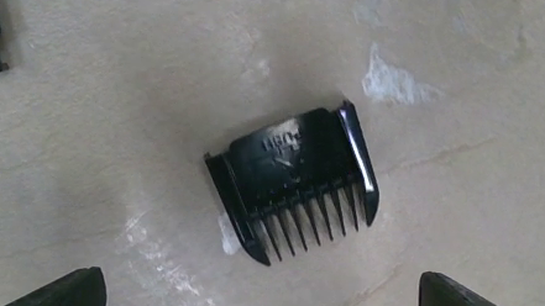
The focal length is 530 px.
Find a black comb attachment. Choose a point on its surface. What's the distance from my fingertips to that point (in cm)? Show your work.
Where the fingertips would meet: at (258, 283), depth ≈ 14.8 cm
Black comb attachment: at (295, 181), depth ≈ 16.9 cm
Ahead = object depth − fingertip depth = 16.9 − 14.8 = 2.1 cm
Right of the fingertips ≈ 1.1 cm
Down from the fingertips ≈ -2.9 cm
Straight-line distance = √(ahead² + right² + down²) = √(2.1² + 1.1² + (-2.9)²) = 3.7 cm
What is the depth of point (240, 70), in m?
0.16
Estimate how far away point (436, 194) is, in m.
0.19
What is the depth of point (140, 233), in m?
0.18
